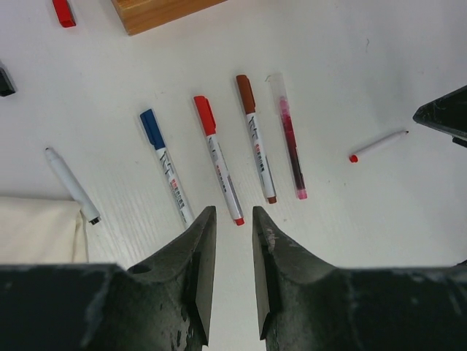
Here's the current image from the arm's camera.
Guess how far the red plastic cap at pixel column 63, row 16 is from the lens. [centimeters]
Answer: 26.2 centimeters.
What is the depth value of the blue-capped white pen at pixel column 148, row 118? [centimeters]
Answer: 28.0 centimeters.
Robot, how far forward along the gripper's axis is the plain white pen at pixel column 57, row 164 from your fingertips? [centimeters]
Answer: 9.9 centimeters.
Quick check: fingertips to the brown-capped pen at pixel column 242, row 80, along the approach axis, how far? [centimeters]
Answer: 18.8 centimeters.
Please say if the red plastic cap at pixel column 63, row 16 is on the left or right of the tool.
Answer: Left.
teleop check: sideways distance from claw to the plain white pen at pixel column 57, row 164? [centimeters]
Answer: 16.7 centimeters to the left.
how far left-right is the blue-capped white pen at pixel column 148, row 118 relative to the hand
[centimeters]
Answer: 8.5 centimeters to the left.
